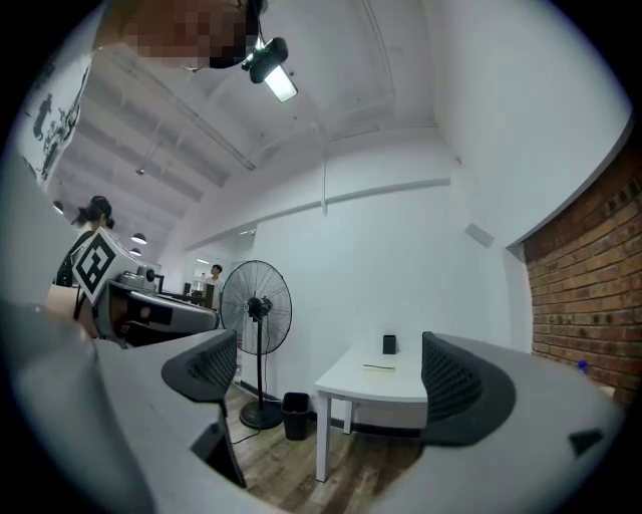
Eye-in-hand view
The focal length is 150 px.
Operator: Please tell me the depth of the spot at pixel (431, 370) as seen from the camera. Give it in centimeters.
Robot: 6 centimeters
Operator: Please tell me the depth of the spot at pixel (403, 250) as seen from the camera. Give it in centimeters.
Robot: 118 centimeters
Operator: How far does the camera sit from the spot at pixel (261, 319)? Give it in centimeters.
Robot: 124 centimeters
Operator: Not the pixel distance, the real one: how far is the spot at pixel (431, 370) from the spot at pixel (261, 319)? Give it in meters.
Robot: 1.42 meters
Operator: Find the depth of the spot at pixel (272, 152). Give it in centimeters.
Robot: 242 centimeters
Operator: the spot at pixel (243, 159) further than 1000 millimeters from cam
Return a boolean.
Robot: true
